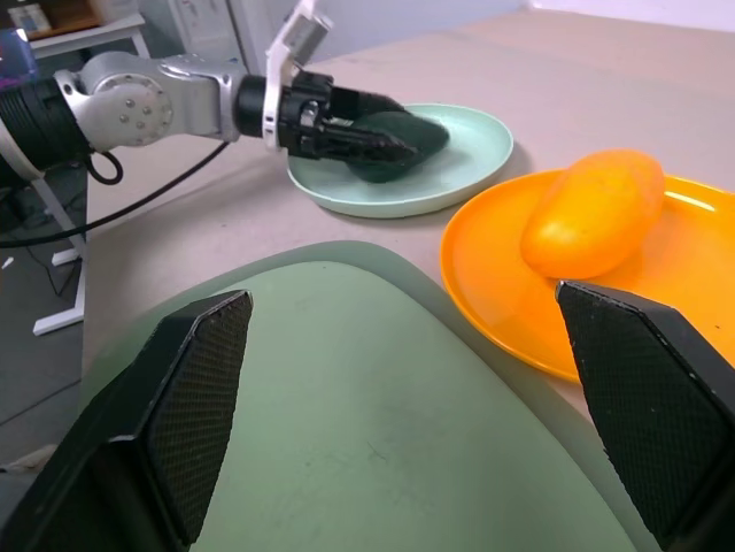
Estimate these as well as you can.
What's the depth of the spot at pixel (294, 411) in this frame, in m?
The camera is separated from the spot at pixel (294, 411) by 0.220 m.
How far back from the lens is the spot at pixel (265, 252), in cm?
The camera is separated from the spot at pixel (265, 252) by 33.6 cm.
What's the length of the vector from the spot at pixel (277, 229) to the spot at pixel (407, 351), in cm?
The real-world distance between the spot at pixel (277, 229) and the spot at pixel (407, 351) is approximately 16.8 cm.
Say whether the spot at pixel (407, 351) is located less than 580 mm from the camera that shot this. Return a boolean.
true
